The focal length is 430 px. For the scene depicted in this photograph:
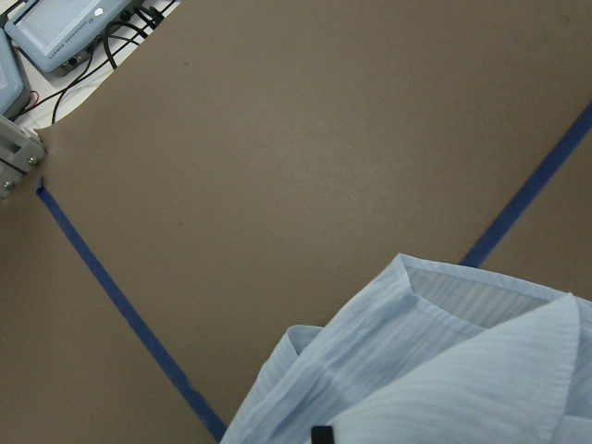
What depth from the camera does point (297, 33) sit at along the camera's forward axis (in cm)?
38.3

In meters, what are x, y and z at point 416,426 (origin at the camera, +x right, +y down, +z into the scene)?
(0.048, 0.082, 0.170)

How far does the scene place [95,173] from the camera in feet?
1.293

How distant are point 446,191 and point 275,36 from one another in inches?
8.77

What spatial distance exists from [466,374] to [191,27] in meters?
0.410

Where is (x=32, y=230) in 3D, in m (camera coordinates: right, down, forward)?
(-0.241, 0.009, 0.390)

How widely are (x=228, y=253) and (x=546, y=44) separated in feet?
0.875

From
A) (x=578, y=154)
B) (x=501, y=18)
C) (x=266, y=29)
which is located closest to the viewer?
(x=578, y=154)

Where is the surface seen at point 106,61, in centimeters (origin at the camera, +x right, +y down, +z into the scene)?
(-28.6, -24.0, 64.3)

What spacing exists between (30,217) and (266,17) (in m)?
0.291

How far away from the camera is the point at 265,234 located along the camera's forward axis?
1.010 feet

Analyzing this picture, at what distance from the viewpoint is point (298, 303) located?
0.913ft

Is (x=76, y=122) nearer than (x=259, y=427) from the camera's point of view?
No

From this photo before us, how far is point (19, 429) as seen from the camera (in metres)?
0.306

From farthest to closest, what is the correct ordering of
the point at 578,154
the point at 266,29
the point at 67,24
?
1. the point at 67,24
2. the point at 266,29
3. the point at 578,154

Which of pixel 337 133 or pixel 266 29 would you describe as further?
pixel 266 29

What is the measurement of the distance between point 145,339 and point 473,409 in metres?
0.220

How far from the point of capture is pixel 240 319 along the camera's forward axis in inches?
11.27

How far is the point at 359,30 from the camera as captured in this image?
360 mm

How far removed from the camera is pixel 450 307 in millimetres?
240

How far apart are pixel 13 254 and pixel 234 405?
0.861 feet

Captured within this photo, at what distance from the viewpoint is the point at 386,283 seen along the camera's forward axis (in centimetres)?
25.9
